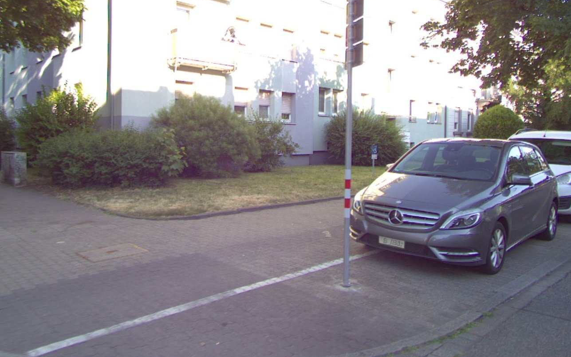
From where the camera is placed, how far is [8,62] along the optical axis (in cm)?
2308

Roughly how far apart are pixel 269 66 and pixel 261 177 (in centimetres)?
700

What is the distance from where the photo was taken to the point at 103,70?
14.6m

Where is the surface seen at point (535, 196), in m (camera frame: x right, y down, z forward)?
(3.41, 0.22, 6.54)

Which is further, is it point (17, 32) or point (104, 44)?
point (104, 44)

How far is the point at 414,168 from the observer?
21.5ft

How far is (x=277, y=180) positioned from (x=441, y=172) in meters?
6.96

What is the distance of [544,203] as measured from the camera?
6836mm

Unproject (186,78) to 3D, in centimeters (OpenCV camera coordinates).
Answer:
(-361, -349, 1559)

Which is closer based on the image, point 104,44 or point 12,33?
point 12,33

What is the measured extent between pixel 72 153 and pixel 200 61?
6.26 metres

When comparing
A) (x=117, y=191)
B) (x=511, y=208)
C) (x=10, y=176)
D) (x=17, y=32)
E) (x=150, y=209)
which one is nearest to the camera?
(x=511, y=208)

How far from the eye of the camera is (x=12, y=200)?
367 inches

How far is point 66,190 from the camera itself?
1057 centimetres

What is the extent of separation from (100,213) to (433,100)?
2728 cm

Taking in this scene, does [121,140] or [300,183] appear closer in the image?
[121,140]

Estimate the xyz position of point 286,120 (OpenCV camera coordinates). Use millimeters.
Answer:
(40, -2548, 19997)

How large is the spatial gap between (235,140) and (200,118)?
50.6 inches

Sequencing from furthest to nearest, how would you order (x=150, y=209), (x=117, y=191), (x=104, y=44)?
(x=104, y=44) → (x=117, y=191) → (x=150, y=209)

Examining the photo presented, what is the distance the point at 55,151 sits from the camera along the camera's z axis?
10.9 metres

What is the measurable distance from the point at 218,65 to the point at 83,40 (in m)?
5.29

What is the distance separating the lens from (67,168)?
10.4 m

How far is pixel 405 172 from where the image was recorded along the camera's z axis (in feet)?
20.8
